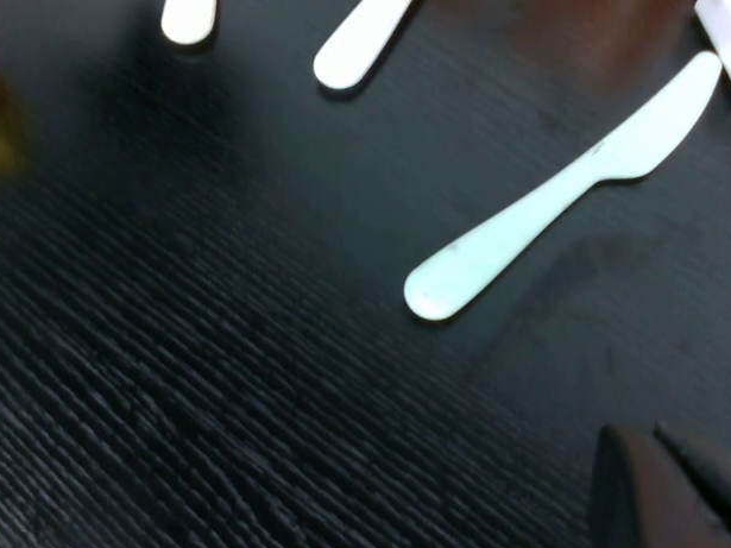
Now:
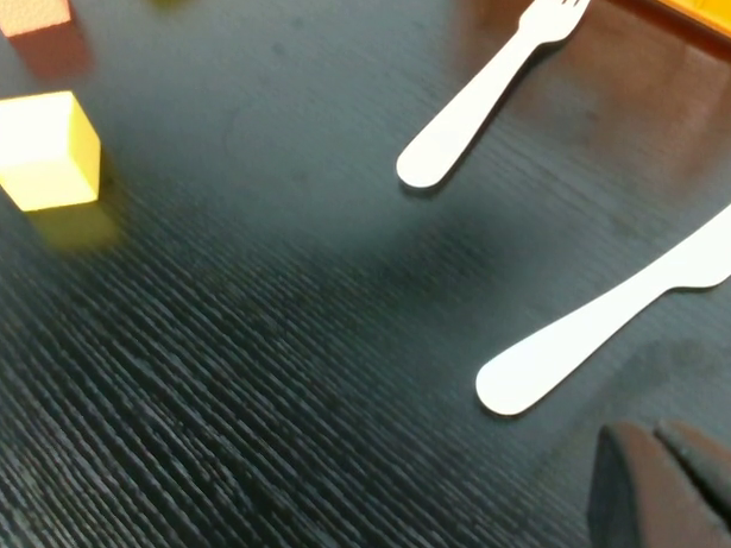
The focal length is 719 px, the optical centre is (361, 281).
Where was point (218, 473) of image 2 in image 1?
[139, 401]
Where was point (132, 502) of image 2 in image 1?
[49, 436]
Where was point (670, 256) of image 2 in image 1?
[599, 148]
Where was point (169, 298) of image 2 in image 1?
[74, 222]
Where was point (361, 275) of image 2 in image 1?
[281, 186]
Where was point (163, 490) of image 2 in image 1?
[81, 421]
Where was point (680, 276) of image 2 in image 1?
[609, 168]
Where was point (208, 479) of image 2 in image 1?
[129, 407]
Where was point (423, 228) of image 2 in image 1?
[345, 133]
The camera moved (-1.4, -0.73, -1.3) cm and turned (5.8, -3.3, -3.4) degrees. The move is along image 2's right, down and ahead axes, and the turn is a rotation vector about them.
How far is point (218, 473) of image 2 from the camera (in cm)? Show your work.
In image 1: (139, 401)
Lens distortion: small
With the camera's turn undone = (139, 401) rotated by (-5.8, 3.3, 3.4) degrees = (171, 462)
Disparity in x = 171 - 218 = -47 px
Pixels from centre = 171 - 361 = -190 px
Depth = (focal length · move right - pixels from centre · move ahead) / disparity = (719 · (-1.4) - (-190) · (-1.3)) / (-47) = (-1006.6 - 247) / (-47) = -1253.6 / (-47) = 26.7 cm
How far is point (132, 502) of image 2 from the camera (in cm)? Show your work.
In image 1: (49, 436)
Lens distortion: small
With the camera's turn undone = (49, 436) rotated by (-5.8, 3.3, 3.4) degrees = (79, 492)
Disparity in x = 79 - 132 = -53 px
Pixels from centre = 79 - 361 = -282 px
Depth = (focal length · move right - pixels from centre · move ahead) / disparity = (719 · (-1.4) - (-282) · (-1.3)) / (-53) = (-1006.6 - 366.6) / (-53) = -1373.2 / (-53) = 25.9 cm
